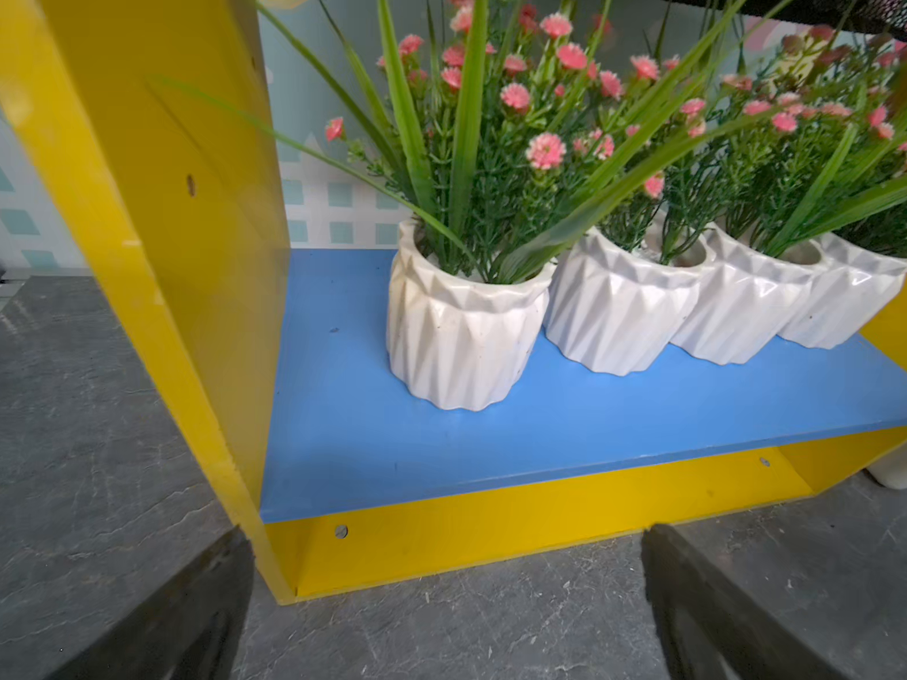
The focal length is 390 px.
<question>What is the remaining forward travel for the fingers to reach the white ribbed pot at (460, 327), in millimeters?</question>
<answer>The white ribbed pot at (460, 327) is 108 millimeters ahead.</answer>
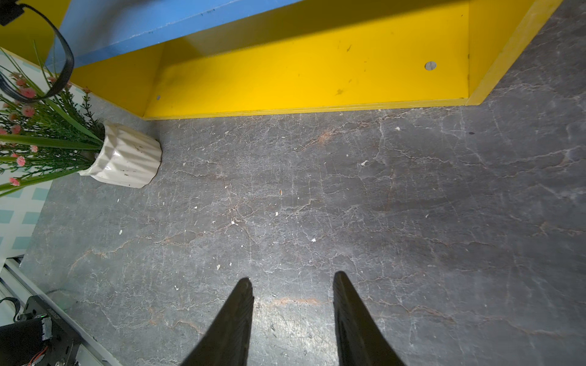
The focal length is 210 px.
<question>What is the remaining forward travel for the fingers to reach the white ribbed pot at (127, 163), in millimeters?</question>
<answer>The white ribbed pot at (127, 163) is 223 millimeters ahead.</answer>
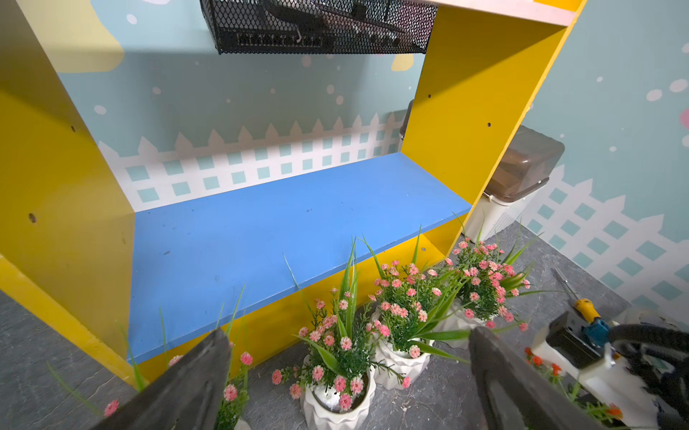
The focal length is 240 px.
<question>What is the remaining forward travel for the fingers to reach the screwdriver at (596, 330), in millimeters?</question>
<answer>The screwdriver at (596, 330) is 85 millimeters ahead.</answer>
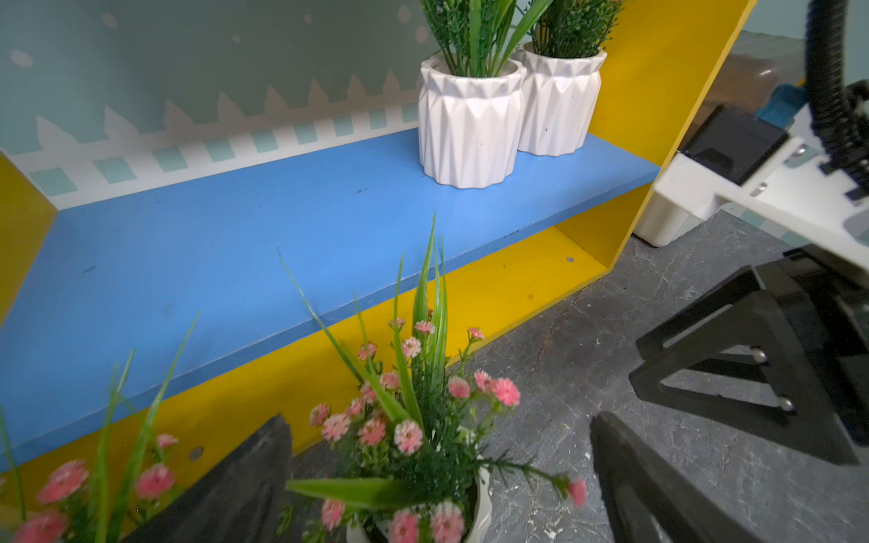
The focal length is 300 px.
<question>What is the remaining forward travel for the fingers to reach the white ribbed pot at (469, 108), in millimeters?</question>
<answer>The white ribbed pot at (469, 108) is 189 millimeters ahead.</answer>
